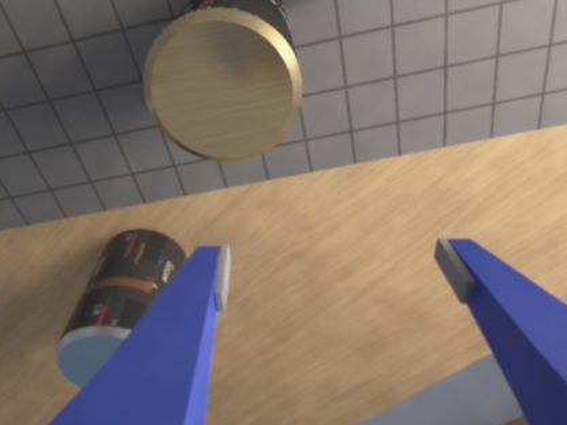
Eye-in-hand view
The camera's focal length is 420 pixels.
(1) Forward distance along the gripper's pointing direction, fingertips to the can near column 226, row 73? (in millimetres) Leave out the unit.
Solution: 77
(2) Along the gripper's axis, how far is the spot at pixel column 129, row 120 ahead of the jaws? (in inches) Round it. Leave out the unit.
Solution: 8
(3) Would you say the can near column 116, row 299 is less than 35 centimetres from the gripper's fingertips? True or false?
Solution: True
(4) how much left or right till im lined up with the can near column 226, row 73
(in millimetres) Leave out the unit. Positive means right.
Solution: -33
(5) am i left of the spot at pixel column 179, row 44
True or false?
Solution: False
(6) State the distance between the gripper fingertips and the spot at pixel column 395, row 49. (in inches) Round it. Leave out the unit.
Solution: 8
